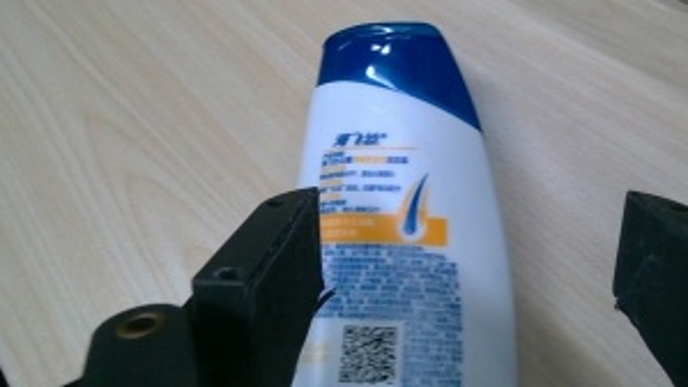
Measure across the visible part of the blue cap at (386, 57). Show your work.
Real size: about 4.3 cm
Edge pixels: (328, 41), (461, 78)
Size in the image = sqrt((461 - 328)^2 + (78 - 41)^2) = 138 px
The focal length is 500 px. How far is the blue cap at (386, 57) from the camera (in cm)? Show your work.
Depth = focal length * real size / size in the image = 500 * 4.3 / 138 = 15.6 cm
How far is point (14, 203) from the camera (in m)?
0.193
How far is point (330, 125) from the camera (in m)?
0.140
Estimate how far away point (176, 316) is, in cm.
6.4
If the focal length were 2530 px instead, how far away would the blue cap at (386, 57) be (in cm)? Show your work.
Depth = focal length * real size / size in the image = 2530 * 4.3 / 138 = 78.8 cm
